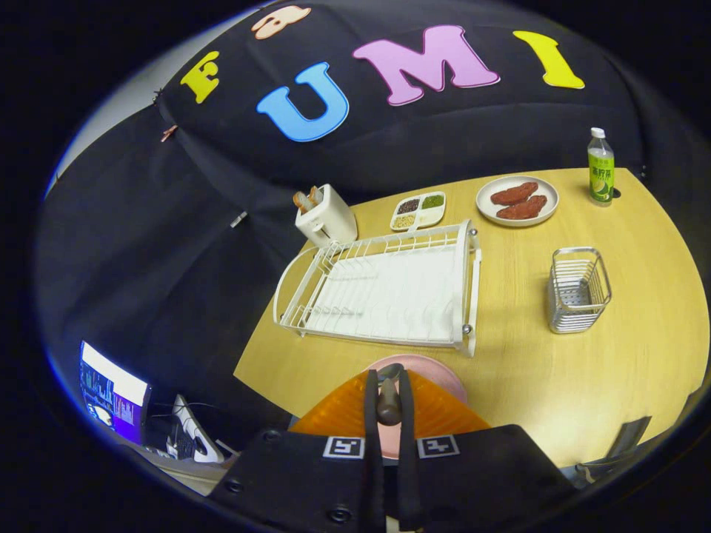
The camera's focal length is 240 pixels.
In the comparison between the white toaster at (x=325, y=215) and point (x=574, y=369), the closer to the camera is point (x=574, y=369).
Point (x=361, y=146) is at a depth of 71.7 cm.
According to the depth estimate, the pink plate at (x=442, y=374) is 29.4 cm from the camera.
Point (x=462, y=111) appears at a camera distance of 51.1 cm.
